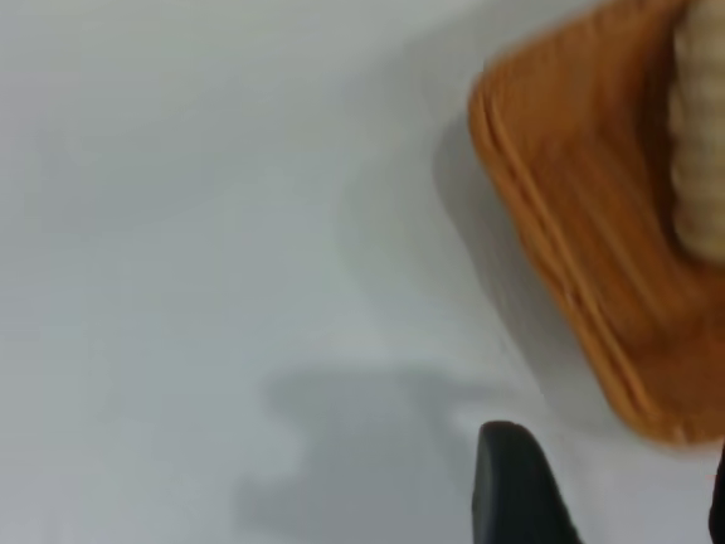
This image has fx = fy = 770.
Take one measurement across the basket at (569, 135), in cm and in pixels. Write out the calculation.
Physical size ≈ 18.2 cm
Opposite edges: (579, 17), (618, 413)
Apparent size = sqrt((618 - 579)^2 + (413 - 17)^2) = 398 px
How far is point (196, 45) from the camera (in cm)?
46.1
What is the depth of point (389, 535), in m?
0.42
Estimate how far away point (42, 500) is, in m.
0.43
